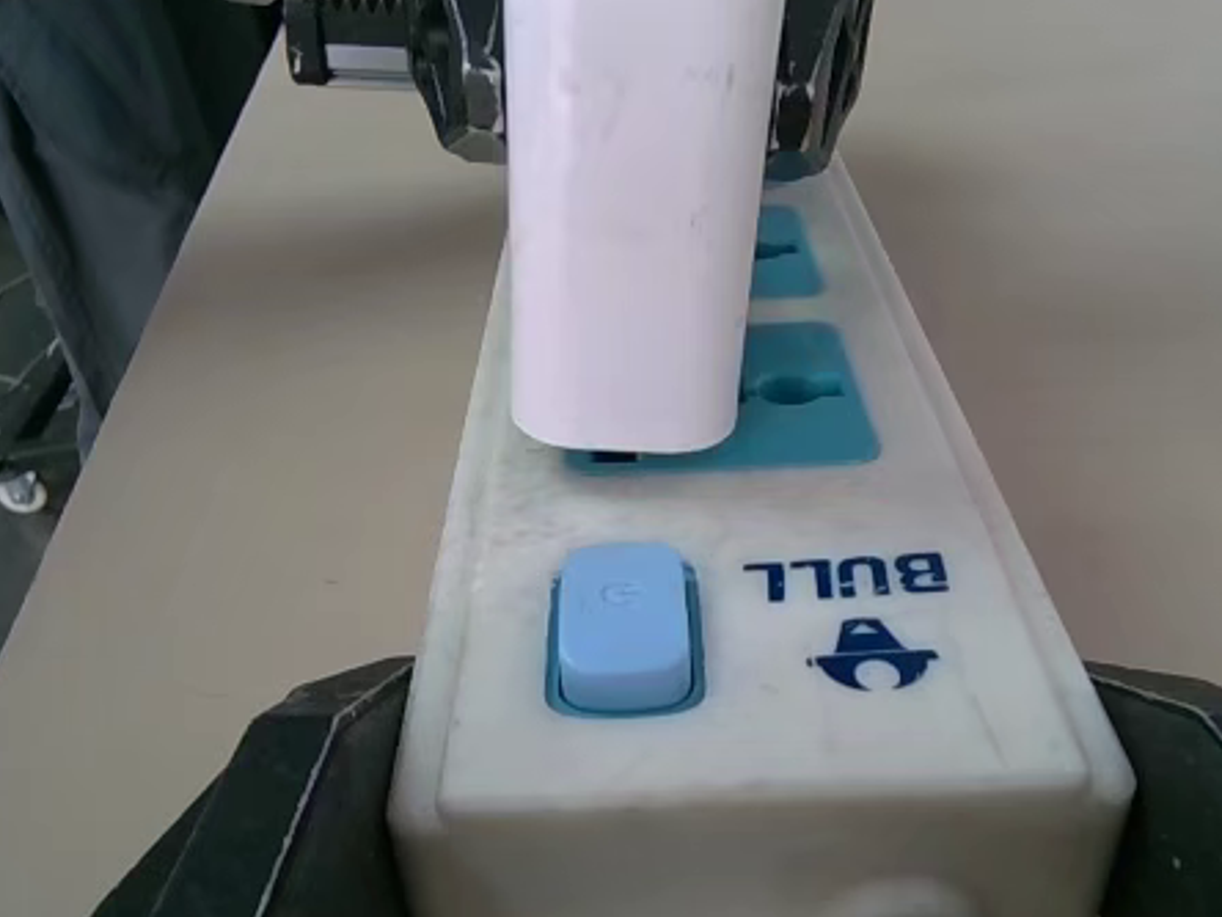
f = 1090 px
Q1. How wide does the hand have to open to take the switch? No need to be exact.
A1. 1 cm

